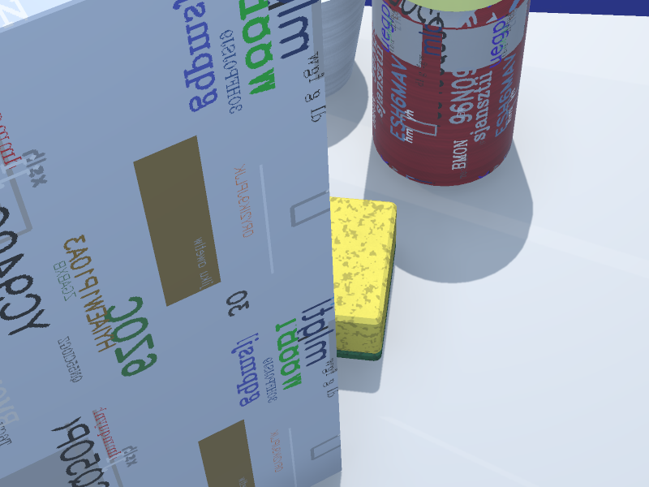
Query: How far is the point at <338, 137> from me, looking through this camera? Roughly is fine.
Result: about 71 centimetres
Query: How much distance separates the camera from the point at <221, 109>? Roughly is fine.
Result: about 37 centimetres
Query: Between the point at <453, 76> and the point at <189, 74>, how far is it? Roughly is fine.
Result: about 28 centimetres
Query: between the point at <453, 76> and the point at <158, 411> which is further from camera
Result: the point at <453, 76>
Query: When you look at this photo, can you tell me which of the two, the point at <471, 196> or the point at <255, 458>, is positioned farther away from the camera that took it?
Result: the point at <471, 196>
Query: I need to know if the point at <189, 74> is closer than 50 centimetres to the camera.
Result: yes
Query: Calculate the distance from the point at <338, 137> to the point at <221, 109>. Roughly is fine.
Result: about 34 centimetres
